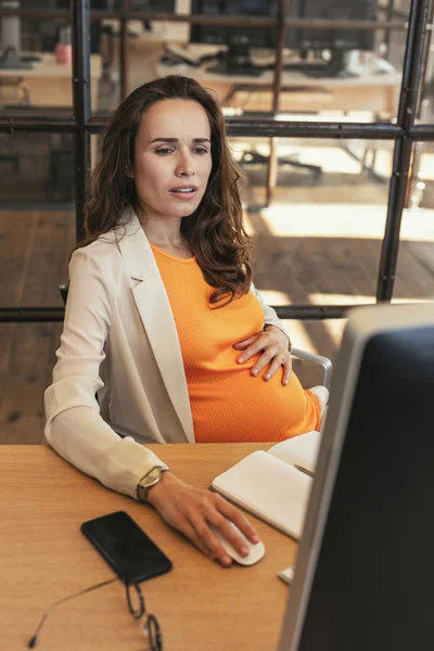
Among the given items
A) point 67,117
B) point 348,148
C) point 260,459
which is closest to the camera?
point 260,459

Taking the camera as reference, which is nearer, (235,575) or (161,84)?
(235,575)

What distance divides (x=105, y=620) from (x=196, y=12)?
5001 millimetres

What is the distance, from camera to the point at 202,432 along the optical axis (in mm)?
1599

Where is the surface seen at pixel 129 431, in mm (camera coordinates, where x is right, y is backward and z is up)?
(-173, -1609, -209)

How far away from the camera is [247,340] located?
65.1 inches

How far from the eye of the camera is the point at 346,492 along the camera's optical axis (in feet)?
1.86

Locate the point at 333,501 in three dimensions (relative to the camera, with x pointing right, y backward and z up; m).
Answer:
(0.08, -0.57, -0.12)

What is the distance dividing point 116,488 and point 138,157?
72cm

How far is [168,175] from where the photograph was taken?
1584mm

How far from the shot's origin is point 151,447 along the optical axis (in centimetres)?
128

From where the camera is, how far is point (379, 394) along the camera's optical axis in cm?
53

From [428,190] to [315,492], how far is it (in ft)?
15.2

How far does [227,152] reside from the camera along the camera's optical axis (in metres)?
1.71

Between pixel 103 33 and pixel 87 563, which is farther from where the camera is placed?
pixel 103 33

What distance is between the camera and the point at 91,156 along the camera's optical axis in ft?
6.88

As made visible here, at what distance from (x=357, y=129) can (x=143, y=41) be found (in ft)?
14.5

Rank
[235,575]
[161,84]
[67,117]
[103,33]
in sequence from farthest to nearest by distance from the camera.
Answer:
[103,33]
[67,117]
[161,84]
[235,575]

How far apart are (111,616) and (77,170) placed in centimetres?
136

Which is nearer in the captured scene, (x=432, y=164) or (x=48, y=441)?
(x=48, y=441)

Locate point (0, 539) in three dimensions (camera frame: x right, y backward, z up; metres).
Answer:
(-0.28, -1.05, -0.28)

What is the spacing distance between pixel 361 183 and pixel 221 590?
4.49 metres

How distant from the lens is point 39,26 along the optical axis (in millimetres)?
6105
